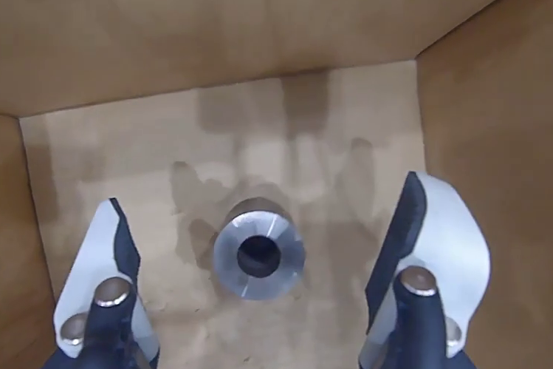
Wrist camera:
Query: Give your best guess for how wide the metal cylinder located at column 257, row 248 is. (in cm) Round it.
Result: about 4 cm
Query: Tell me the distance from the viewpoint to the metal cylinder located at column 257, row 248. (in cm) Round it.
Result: about 16 cm
